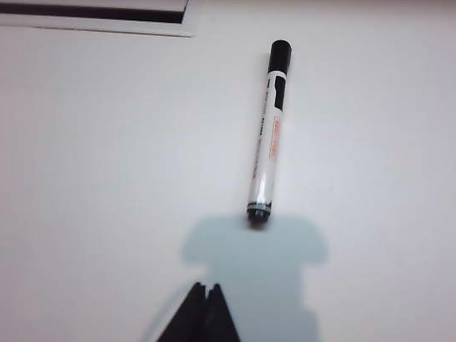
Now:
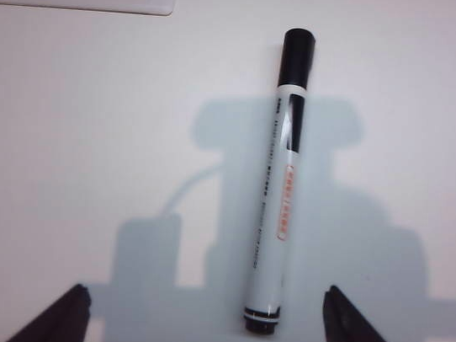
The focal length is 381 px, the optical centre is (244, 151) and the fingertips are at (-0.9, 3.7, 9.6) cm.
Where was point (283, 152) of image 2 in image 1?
[272, 109]
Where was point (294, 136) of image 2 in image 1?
[279, 100]
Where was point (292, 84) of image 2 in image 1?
[277, 70]
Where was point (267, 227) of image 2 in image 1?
[262, 152]
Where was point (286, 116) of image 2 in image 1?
[274, 88]
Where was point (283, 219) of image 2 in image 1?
[273, 148]
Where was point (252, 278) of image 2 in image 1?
[252, 184]
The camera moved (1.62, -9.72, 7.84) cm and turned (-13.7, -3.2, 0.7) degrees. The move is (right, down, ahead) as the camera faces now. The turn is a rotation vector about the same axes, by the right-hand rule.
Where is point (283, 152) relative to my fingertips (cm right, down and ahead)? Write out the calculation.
In image 1: (272, 109)
Lens distortion: small
Corrected for the turn = (272, 109) rotated by (13.7, 3.2, -0.7) degrees = (295, 11)
Shift in y = 11 - 152 = -141 px
Pixels from centre = 11 - 151 = -140 px
Depth = (focal length * move down - pixels from centre * move ahead) / shift = (381 * (-9.72) - (-140) * 7.84) / (-141) = (-3703.32 - (-1097.6)) / (-141) = -2605.72 / (-141) = 18.5 cm
Right of the camera = (x - centre x) * depth / focal length = (283 - 244) * 18.5 / 381 = 1.9 cm
Down from the camera = (y - centre y) * depth / focal length = (152 - 151) * 18.5 / 381 = 0.0 cm
Offset = (right, down, depth) - fingertips = (1.9, 0.0, 18.5) - (-0.9, 3.7, 9.6) = (2.8, -3.7, 8.9) cm
Would closing now pinch that exact spot? no
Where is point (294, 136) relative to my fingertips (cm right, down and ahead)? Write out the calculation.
In image 1: (279, 100)
Lens distortion: small
Corrected for the turn = (279, 100) rotated by (13.7, 3.2, -0.7) degrees = (302, 1)
Shift in y = 1 - 136 = -135 px
Pixels from centre = 1 - 151 = -150 px
Depth = (focal length * move down - pixels from centre * move ahead) / shift = (381 * (-9.72) - (-150) * 7.84) / (-135) = (-3703.32 - (-1176)) / (-135) = -2527.32 / (-135) = 18.7 cm
Right of the camera = (x - centre x) * depth / focal length = (294 - 244) * 18.7 / 381 = 2.5 cm
Down from the camera = (y - centre y) * depth / focal length = (136 - 151) * 18.7 / 381 = -0.7 cm
Offset = (right, down, depth) - fingertips = (2.5, -0.7, 18.7) - (-0.9, 3.7, 9.6) = (3.4, -4.4, 9.1) cm
Would closing now pinch that exact spot? no
